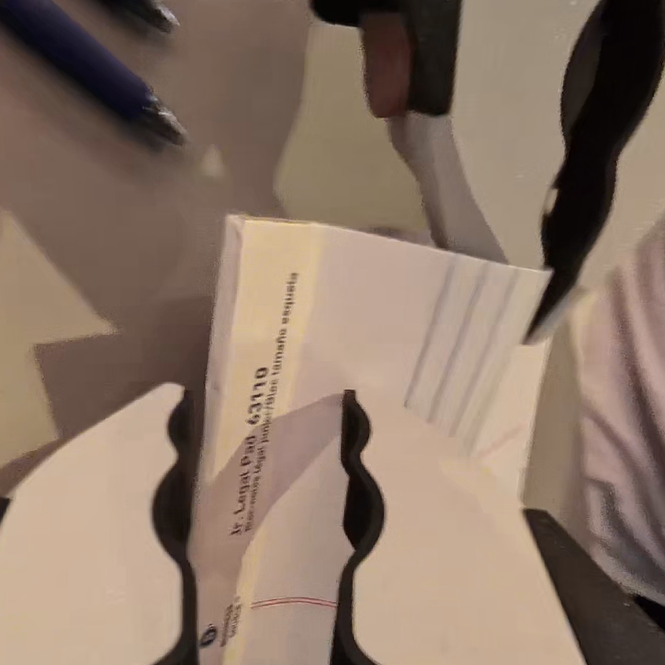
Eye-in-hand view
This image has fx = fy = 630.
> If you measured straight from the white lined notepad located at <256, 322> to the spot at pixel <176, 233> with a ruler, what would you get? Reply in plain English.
A string stretched from the white lined notepad located at <256, 322> to the spot at pixel <176, 233> would measure 3.4 inches.
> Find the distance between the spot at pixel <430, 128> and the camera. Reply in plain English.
In camera coordinates, the spot at pixel <430, 128> has a depth of 4.9 inches.
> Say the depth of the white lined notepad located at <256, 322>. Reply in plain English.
Measured from the camera, the white lined notepad located at <256, 322> is 4.7 inches away.
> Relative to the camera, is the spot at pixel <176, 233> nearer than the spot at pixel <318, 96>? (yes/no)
Yes.
